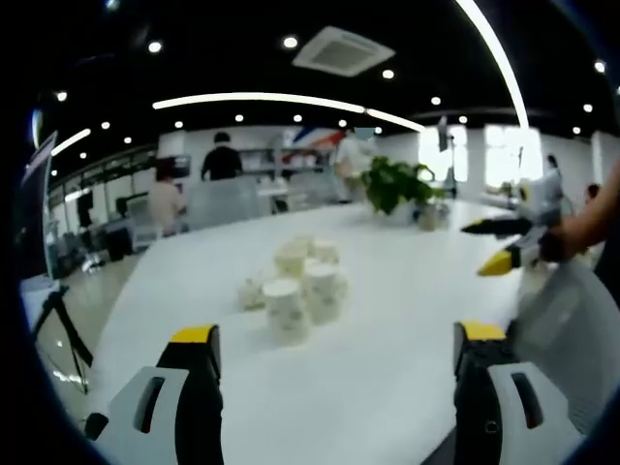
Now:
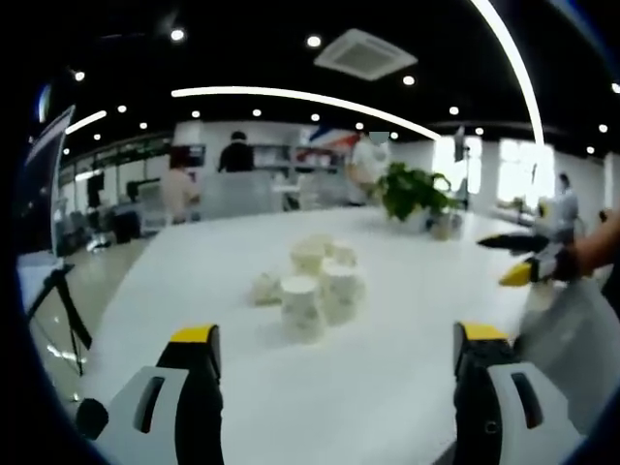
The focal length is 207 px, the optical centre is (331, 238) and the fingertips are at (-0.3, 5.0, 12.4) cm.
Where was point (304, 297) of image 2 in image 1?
[286, 300]
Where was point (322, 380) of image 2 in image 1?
[309, 380]
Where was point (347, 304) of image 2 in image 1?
[330, 303]
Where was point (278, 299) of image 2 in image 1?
[263, 303]
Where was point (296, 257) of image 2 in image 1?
[280, 260]
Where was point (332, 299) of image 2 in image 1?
[315, 300]
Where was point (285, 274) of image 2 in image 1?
[268, 278]
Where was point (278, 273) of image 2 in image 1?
[262, 278]
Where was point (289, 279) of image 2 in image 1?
[272, 283]
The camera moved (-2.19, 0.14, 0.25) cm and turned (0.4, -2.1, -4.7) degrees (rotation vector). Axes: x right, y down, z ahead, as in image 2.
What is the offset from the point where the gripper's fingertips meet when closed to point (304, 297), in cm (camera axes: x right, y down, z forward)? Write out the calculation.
In image 1: (286, 300)
Lens distortion: too large to triangulate
Depth by eye ≈ 25.1 cm
Right of the camera ≈ -3.3 cm
Down from the camera ≈ 7.4 cm
Offset = (right, down, depth) - fingertips = (-3.3, 7.4, 25.1) - (-0.3, 5.0, 12.4) = (-3.0, 2.4, 12.7) cm
Between the fingers? no
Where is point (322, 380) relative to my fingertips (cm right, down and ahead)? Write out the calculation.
In image 1: (309, 380)
Lens distortion: too large to triangulate
Depth by eye ≈ 20.6 cm
Right of the camera ≈ -1.1 cm
Down from the camera ≈ 17.0 cm
Offset = (right, down, depth) - fingertips = (-1.1, 17.0, 20.6) - (-0.3, 5.0, 12.4) = (-0.8, 12.0, 8.2) cm
Between the fingers? no
